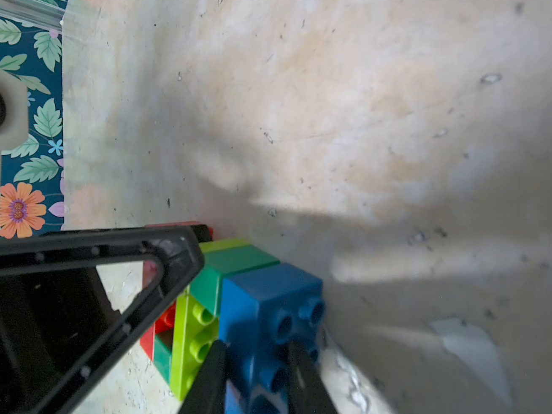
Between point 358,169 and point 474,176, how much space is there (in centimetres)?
3.0

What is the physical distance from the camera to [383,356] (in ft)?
0.307

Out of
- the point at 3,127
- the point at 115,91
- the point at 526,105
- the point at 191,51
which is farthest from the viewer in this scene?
the point at 115,91

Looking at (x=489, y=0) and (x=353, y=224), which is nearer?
(x=489, y=0)

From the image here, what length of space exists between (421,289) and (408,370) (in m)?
0.023

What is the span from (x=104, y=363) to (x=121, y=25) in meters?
0.288

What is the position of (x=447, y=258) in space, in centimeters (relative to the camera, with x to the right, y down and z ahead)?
(4.4, 1.2, 8.0)

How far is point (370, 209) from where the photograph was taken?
93mm

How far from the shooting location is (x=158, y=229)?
104 mm

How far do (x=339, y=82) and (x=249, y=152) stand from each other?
49mm

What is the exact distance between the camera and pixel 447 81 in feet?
0.250

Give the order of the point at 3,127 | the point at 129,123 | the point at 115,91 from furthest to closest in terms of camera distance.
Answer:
the point at 115,91 → the point at 129,123 → the point at 3,127

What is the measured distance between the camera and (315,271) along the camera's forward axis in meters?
0.109

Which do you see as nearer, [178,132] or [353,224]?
[353,224]

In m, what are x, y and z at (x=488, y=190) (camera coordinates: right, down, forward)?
(0.050, -0.004, 0.073)

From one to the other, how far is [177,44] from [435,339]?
0.193 m

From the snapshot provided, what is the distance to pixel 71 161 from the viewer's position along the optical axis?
1.537 ft

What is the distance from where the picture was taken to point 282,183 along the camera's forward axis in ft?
0.380

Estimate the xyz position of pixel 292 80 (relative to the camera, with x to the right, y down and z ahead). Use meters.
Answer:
(0.006, -0.046, 0.110)

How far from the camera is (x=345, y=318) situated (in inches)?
4.01

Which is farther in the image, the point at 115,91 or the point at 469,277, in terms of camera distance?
the point at 115,91

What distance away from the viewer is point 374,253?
0.305 feet

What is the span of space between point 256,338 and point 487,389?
0.057 meters
